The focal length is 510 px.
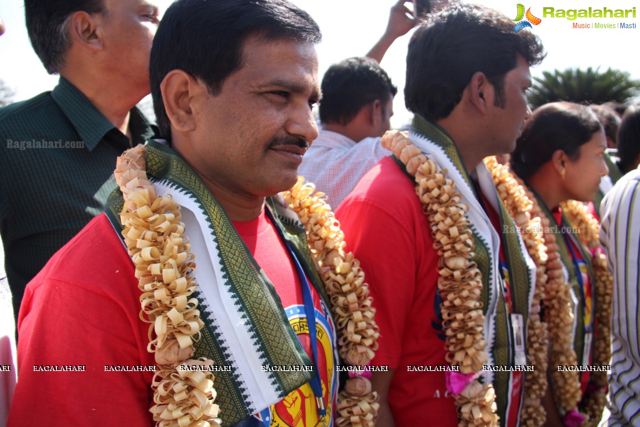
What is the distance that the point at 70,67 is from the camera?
7.54ft

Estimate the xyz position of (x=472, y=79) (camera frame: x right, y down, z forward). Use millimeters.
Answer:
(730, -638, 2426)

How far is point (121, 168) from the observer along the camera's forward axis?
4.83ft

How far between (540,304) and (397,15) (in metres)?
2.33

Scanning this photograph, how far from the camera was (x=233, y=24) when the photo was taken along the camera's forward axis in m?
1.50

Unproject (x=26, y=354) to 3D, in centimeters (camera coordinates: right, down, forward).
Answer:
(-68, 33, 118)

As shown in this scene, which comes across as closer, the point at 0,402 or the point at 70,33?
the point at 0,402

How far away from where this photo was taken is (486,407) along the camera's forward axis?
6.57 ft

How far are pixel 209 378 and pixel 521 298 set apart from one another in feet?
5.55

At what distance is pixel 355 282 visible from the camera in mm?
1882

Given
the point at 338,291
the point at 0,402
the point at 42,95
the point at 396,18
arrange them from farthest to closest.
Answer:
the point at 396,18, the point at 42,95, the point at 338,291, the point at 0,402

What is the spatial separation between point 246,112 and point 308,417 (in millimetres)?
932

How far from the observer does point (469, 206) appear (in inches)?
88.3

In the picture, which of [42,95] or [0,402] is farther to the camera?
[42,95]

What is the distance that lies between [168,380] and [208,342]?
5.2 inches

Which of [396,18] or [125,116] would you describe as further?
[396,18]

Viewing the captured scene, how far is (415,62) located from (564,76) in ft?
73.0

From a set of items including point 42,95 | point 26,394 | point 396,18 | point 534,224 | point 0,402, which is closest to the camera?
point 26,394

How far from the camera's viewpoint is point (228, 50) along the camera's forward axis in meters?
1.49

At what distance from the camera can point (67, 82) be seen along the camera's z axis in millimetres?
2277

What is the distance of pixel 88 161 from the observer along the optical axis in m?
2.13

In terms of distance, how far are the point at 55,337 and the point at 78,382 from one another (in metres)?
0.12

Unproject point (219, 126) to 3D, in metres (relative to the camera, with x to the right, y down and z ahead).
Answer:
(-0.30, -0.26, 1.51)
